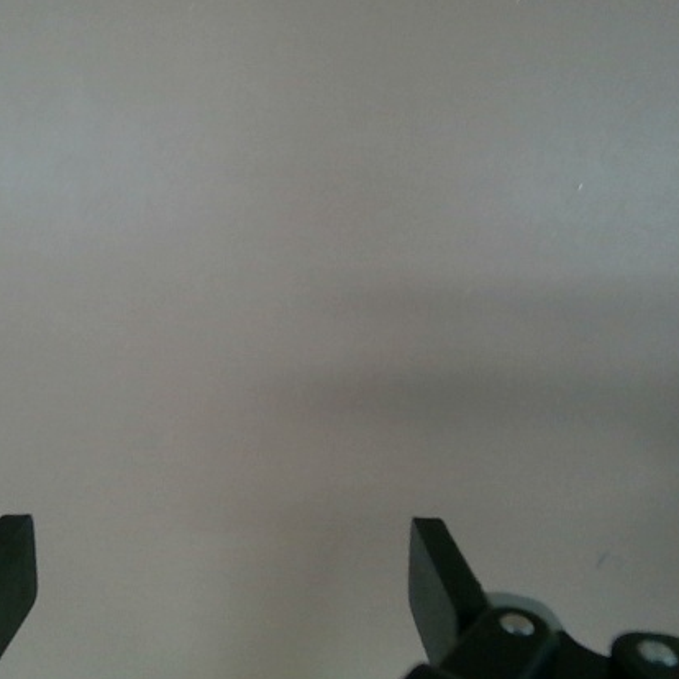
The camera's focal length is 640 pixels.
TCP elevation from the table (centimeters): 45.0
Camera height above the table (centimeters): 60.3
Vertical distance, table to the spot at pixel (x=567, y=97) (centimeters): 0.0
